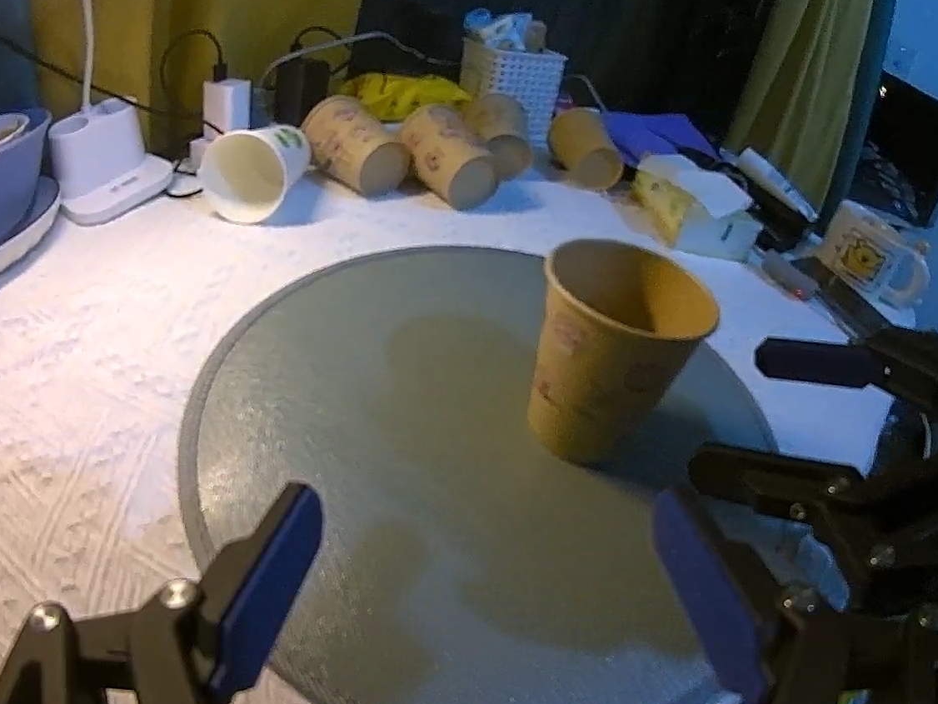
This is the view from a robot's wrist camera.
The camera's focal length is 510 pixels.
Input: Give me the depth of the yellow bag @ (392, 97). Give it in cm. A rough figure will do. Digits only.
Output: 48
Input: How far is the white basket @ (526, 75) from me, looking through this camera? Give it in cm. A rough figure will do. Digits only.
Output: 52
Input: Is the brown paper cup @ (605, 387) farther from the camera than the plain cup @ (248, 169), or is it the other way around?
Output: plain cup
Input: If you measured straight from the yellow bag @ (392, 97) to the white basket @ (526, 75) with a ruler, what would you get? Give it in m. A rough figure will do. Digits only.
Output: 0.16
